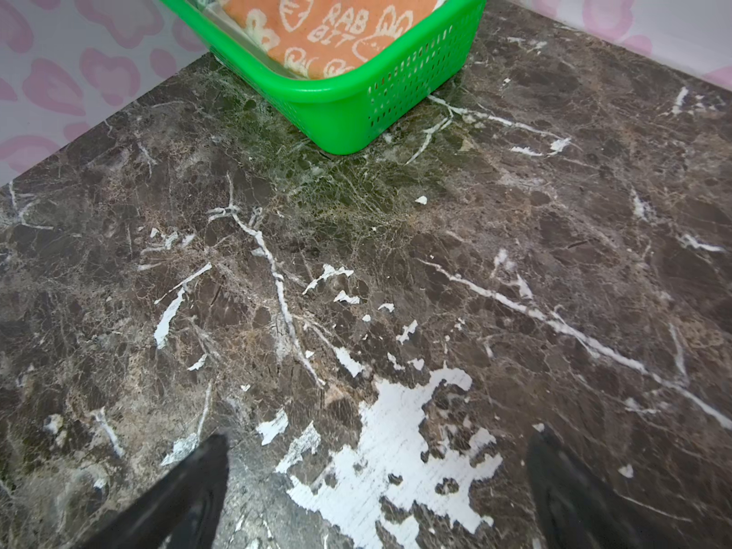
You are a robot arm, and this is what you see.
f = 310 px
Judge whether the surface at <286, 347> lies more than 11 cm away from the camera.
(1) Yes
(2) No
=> 1
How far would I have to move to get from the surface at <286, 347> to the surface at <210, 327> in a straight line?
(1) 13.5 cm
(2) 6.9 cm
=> 2
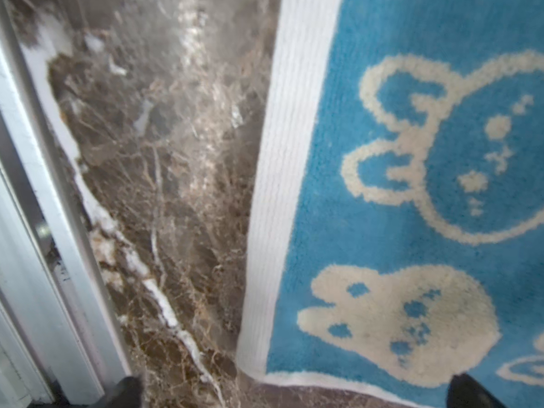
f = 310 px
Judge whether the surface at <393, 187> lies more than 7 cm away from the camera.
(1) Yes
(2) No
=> 1
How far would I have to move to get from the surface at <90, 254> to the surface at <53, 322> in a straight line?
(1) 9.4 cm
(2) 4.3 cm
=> 2
